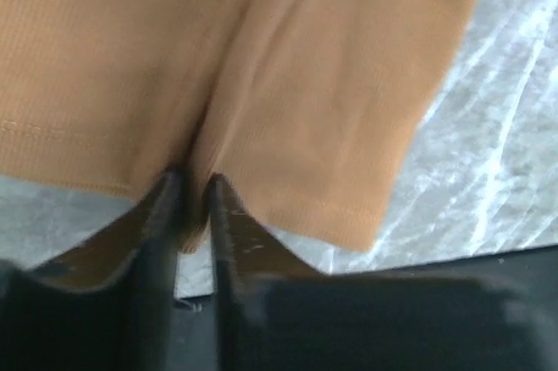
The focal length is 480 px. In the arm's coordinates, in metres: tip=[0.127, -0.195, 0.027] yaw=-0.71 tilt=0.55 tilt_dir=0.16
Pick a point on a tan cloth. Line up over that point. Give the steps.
Tan cloth: at (65, 6)
Where the gripper would land: (193, 178)
Gap right in the image ≈ -0.031 m
Gap up in the image ≈ 0.054 m
Image right, in the arm's axes = (cos(yaw), sin(yaw)) = (cos(-0.71), sin(-0.71)) = (0.758, -0.652)
Image up, in the arm's axes = (-sin(yaw), cos(yaw)) = (0.652, 0.758)
Move = gap right × image right + gap up × image up = -0.031 × (0.758, -0.652) + 0.054 × (0.652, 0.758) = (0.012, 0.061) m
Goal = tip + move = (0.127, -0.195) + (0.012, 0.061) = (0.139, -0.134) m
Length of the move = √(0.012² + 0.061²) = 0.062 m
Lined up before moving (within 0.02 m)? 0.062 ≥ 0.02, so no
